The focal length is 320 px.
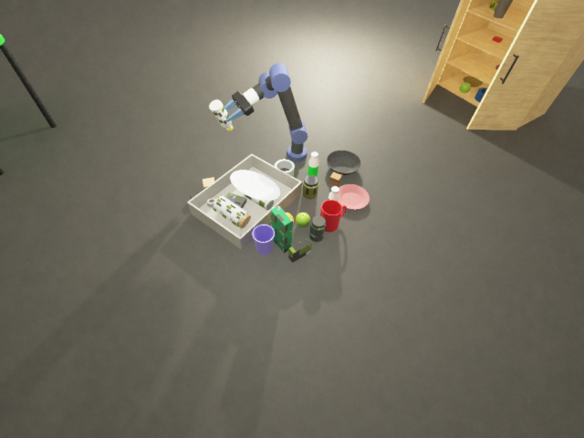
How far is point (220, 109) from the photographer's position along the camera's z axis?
1.361 metres

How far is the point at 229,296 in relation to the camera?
117.6 centimetres

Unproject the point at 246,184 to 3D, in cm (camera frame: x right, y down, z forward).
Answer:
(-19.8, -15.0, 142.2)

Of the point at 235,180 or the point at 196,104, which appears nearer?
the point at 235,180

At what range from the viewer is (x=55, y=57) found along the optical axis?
224.2 centimetres

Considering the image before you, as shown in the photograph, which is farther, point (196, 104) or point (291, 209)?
point (196, 104)

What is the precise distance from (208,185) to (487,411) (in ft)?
4.240

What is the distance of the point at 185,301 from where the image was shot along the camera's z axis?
1157 mm

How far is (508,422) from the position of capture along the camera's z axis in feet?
3.136

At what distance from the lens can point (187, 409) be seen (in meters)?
0.949

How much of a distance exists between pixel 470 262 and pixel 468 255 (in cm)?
3.0

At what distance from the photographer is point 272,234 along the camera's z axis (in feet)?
4.109

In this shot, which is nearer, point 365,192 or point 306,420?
point 306,420

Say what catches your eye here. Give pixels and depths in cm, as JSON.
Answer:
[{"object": "cup", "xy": [264, 235], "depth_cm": 129.0}, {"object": "bottle", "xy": [221, 114], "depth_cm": 138.5}, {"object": "jar", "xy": [318, 228], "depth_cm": 126.4}, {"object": "box", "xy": [299, 250], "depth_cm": 123.4}]

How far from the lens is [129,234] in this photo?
52.34 inches

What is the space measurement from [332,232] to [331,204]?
4.57 inches

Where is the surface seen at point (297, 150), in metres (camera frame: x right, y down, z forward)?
(0.025, -0.341, 1.607)

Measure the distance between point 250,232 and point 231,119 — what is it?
52.1 cm
